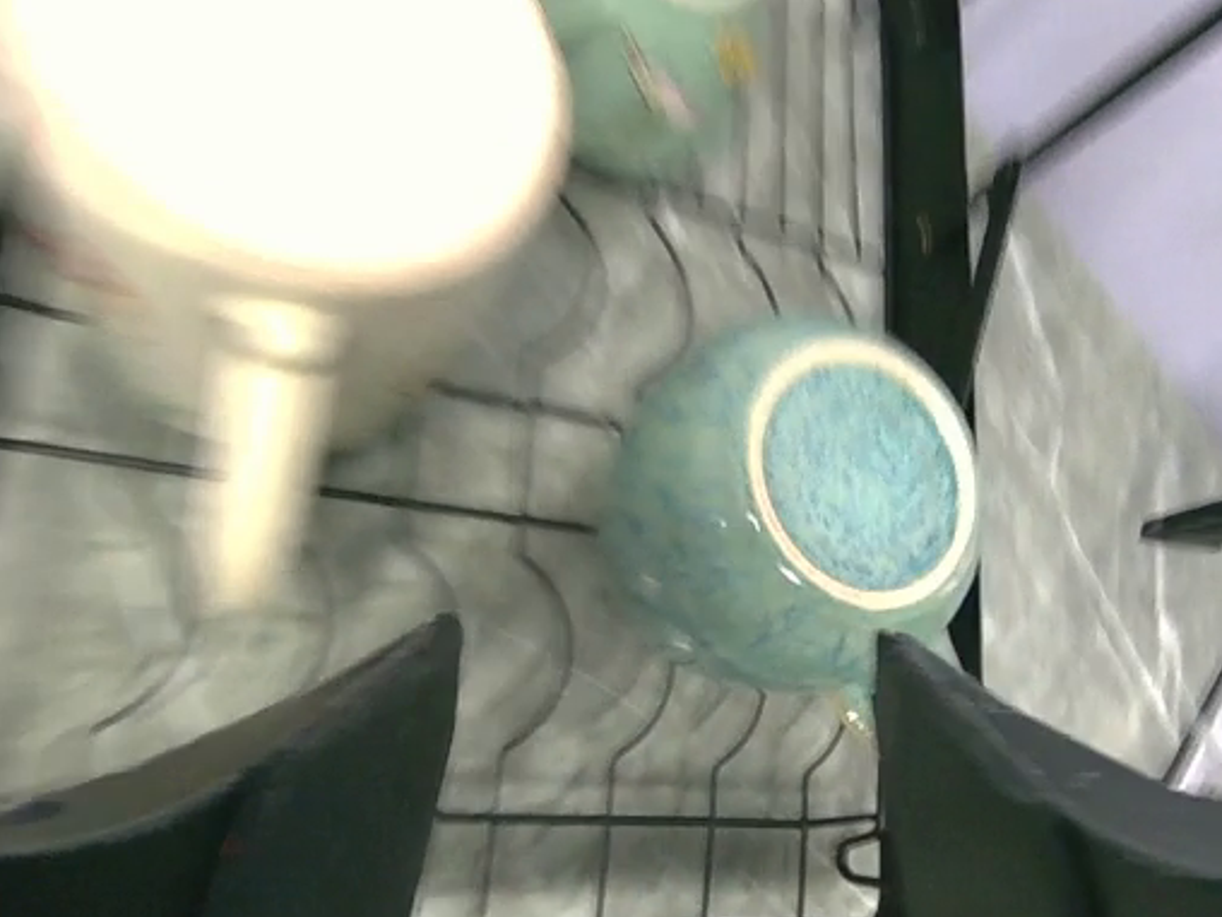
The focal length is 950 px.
Prompt: Want the handle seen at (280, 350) farther from the image centre? Push it from which side, right or left?
[A] left
[B] right
Response: B

Prompt: Which side, right or left, should the arm veer to avoid clipping the handle?
[A] left
[B] right
Response: B

